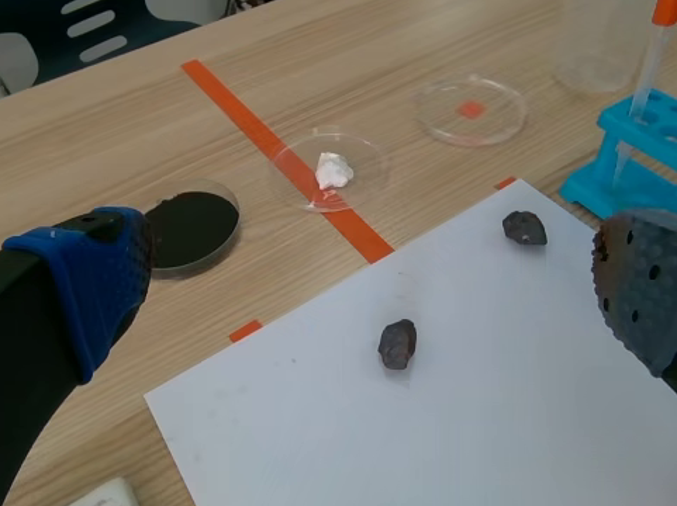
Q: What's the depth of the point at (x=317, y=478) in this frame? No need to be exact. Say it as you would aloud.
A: two hundred seventy-nine millimetres
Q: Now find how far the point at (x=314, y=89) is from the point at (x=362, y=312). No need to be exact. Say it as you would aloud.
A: two hundred fifty-four millimetres
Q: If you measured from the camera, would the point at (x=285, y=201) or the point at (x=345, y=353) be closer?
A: the point at (x=345, y=353)
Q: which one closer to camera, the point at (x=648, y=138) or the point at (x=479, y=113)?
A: the point at (x=648, y=138)
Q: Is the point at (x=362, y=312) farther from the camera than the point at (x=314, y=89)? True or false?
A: false
